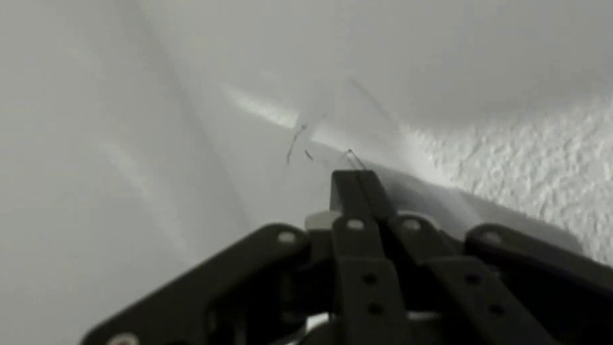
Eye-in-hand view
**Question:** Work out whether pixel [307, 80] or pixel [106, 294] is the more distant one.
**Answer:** pixel [307, 80]

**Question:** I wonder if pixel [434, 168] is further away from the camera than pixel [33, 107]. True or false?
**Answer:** false

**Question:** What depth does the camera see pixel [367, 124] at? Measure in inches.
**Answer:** about 7.4 inches

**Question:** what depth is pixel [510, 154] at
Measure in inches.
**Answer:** about 5.8 inches

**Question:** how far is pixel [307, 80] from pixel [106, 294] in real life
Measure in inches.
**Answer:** about 4.7 inches

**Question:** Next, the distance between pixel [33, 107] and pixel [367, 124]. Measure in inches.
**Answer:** about 6.1 inches

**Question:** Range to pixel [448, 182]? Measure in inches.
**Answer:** about 6.4 inches

